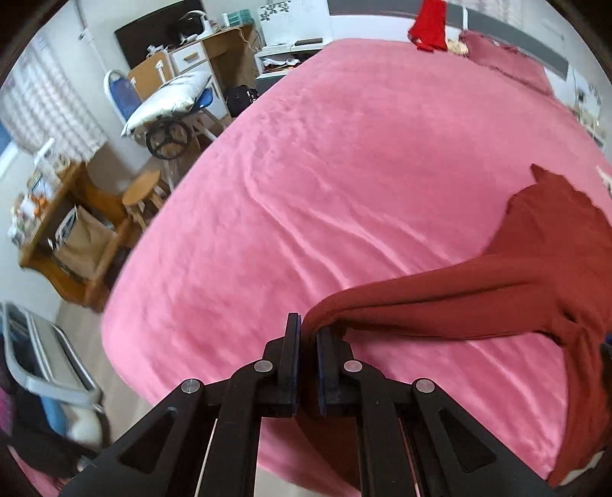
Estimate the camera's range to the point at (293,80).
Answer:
54.6 cm.
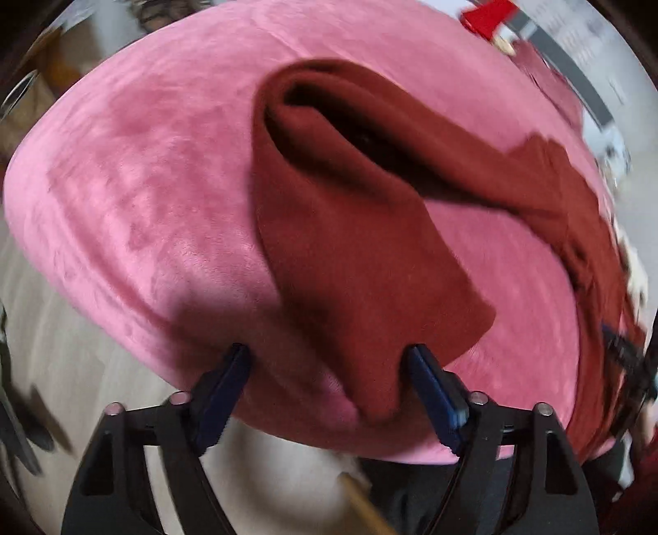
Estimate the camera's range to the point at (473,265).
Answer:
13.8 cm.
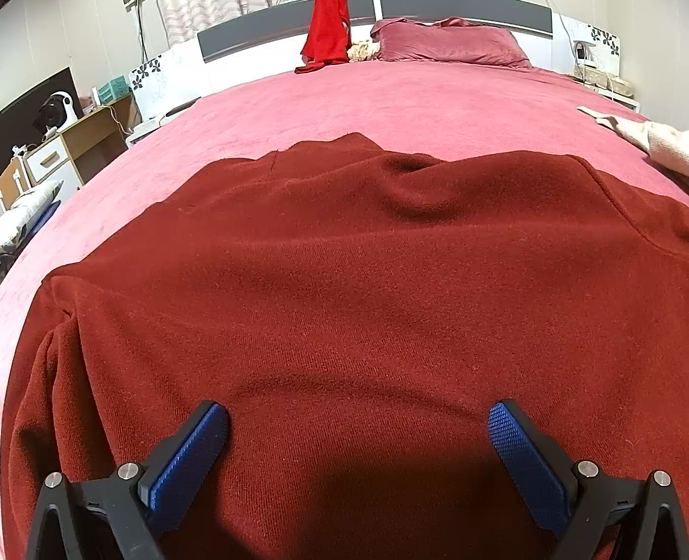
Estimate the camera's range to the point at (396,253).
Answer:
13.3 cm.
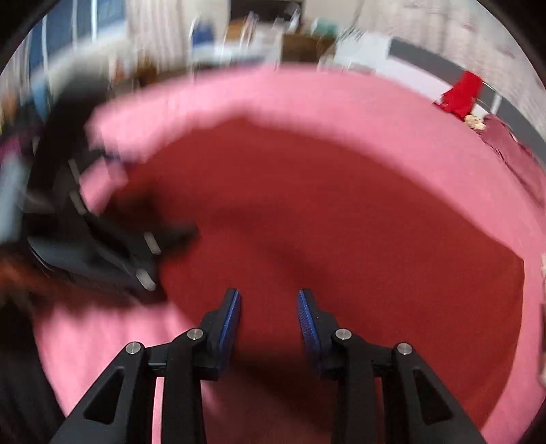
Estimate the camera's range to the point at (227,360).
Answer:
7.6 cm.
